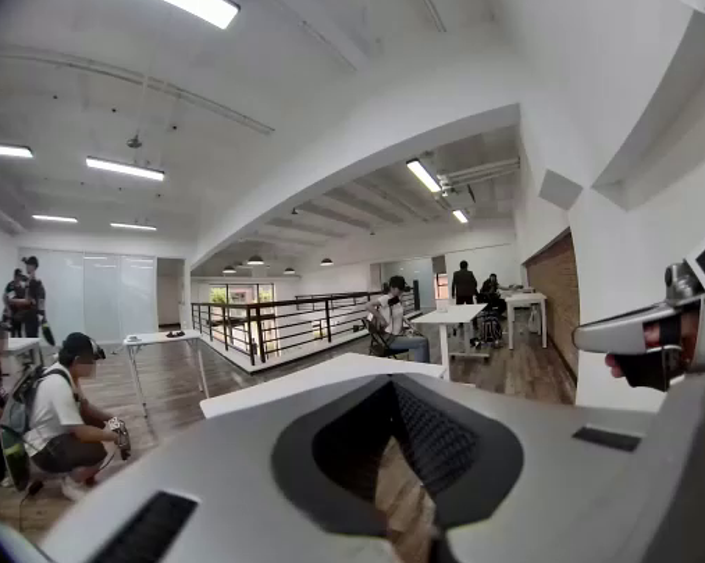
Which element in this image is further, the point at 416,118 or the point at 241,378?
the point at 241,378

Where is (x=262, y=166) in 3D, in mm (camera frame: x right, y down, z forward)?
(-1141, -1402, 2314)

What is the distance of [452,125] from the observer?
955 millimetres

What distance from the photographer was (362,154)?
1347 mm

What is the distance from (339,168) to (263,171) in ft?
4.353

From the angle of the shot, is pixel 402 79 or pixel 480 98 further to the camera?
pixel 402 79

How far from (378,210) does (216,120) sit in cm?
351.8

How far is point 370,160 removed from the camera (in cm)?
136.7

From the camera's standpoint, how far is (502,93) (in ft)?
2.350

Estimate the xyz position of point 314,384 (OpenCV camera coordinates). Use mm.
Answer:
(-148, 392, 762)

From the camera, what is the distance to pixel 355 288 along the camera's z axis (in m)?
4.411

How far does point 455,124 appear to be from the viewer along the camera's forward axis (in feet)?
3.084

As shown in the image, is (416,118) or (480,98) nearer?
(480,98)

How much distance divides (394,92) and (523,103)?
89.3 centimetres

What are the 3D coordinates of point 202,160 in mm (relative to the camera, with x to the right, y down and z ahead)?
(-2233, -1717, 2498)

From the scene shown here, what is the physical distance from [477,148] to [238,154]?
3353 mm

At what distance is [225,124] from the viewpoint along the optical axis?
1930mm

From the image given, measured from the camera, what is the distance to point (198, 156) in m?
2.381

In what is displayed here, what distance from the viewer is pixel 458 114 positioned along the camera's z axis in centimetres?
89.5

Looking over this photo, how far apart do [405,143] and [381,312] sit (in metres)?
1.582

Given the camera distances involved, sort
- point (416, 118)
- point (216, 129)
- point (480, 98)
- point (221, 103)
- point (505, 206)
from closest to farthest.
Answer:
point (480, 98), point (416, 118), point (221, 103), point (216, 129), point (505, 206)

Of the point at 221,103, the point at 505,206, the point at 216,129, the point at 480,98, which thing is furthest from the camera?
the point at 505,206

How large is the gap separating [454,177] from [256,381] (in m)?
3.696
